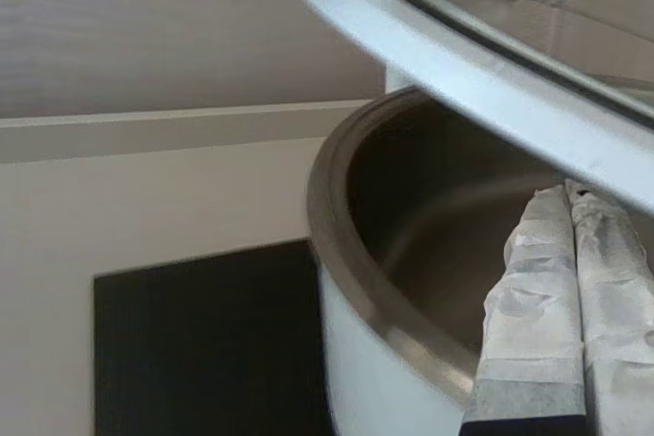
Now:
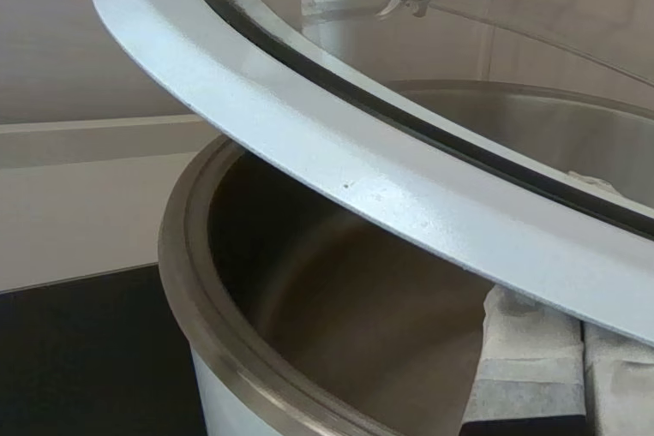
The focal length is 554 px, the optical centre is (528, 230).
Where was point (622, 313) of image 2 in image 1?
out of view
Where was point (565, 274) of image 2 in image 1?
out of view
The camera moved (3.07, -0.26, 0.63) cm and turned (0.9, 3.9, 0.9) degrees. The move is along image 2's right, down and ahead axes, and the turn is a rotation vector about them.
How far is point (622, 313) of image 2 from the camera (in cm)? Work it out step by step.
Same point in image 1: out of view, so can't triangulate
Estimated depth ≈ 8.4 cm
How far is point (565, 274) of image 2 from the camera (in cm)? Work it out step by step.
Same point in image 1: out of view, so can't triangulate
Estimated depth ≈ 8.5 cm
